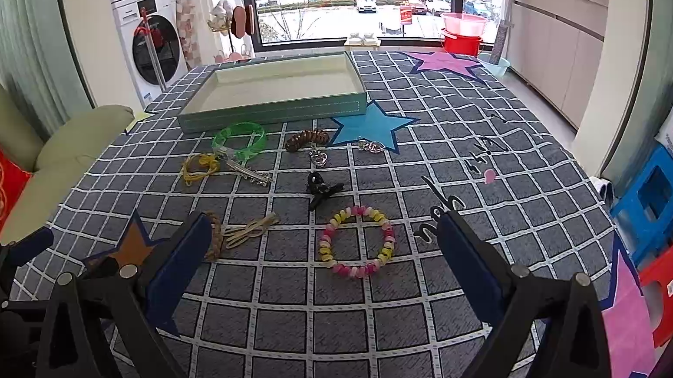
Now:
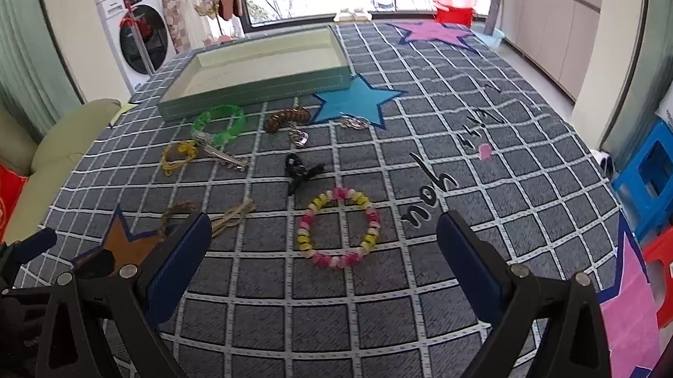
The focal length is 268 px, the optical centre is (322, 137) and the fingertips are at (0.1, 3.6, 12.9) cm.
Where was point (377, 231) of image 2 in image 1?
[393, 245]
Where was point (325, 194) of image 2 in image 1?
[344, 210]
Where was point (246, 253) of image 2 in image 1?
[269, 262]
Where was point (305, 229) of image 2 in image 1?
[326, 242]
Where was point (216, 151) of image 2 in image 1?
[238, 166]
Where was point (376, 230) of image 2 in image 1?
[391, 244]
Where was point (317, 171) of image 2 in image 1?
[337, 190]
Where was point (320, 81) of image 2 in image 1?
[338, 106]
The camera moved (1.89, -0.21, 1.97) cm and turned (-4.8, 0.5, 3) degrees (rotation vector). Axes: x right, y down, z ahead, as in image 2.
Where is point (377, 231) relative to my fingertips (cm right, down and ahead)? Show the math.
Match in image 1: (393, 245)
Lens distortion: too large to triangulate
Depth by eye ≈ 18.7 cm
Right of the camera ≈ 4.1 cm
Down from the camera ≈ 7.0 cm
Offset = (right, down, depth) - fingertips = (4.1, 7.0, 18.7) - (0.1, 3.6, 12.9) = (4.0, 3.4, 5.8) cm
Between the fingers? no
